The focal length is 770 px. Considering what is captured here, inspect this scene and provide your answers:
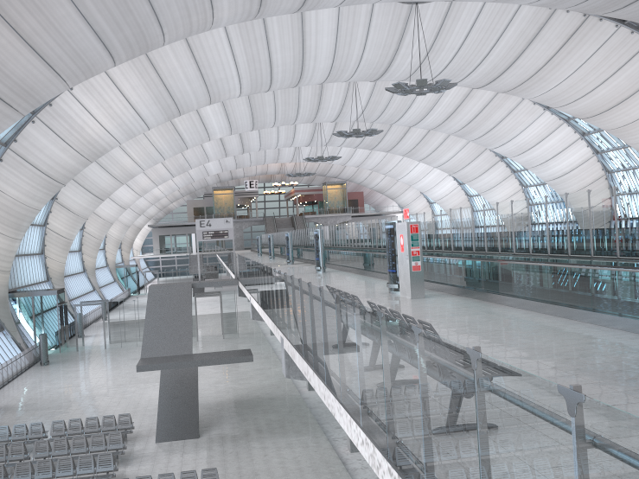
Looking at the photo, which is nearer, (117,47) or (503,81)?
(117,47)

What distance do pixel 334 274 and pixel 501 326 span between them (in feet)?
62.8

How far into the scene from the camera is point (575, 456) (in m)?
2.53

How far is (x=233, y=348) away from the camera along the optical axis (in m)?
47.2

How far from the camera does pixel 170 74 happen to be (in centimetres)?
4360

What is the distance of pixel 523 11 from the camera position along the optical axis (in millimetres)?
43734

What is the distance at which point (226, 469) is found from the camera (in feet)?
73.4

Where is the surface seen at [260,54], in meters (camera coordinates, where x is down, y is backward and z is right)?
(-10.67, -44.49, -3.38)

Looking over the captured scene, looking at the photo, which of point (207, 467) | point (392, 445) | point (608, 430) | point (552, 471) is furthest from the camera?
point (207, 467)

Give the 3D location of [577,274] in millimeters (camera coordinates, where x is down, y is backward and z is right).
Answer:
(572, -12298, 4201)

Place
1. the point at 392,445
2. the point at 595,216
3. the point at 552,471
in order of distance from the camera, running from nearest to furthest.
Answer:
the point at 552,471 < the point at 392,445 < the point at 595,216

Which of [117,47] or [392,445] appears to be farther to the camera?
[117,47]

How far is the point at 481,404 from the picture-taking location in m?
3.43

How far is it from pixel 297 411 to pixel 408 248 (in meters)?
13.2

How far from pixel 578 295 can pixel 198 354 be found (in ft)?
52.2

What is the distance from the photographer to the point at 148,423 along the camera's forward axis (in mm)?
28990

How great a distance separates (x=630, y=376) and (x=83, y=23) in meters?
23.9

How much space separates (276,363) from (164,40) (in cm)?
1775

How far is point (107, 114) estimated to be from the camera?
44.1 meters

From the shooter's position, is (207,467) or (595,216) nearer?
(595,216)

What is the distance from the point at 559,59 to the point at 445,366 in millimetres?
47269

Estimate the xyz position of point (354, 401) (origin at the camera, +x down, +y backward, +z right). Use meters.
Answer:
(1.41, -6.65, 0.30)

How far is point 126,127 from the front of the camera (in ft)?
152
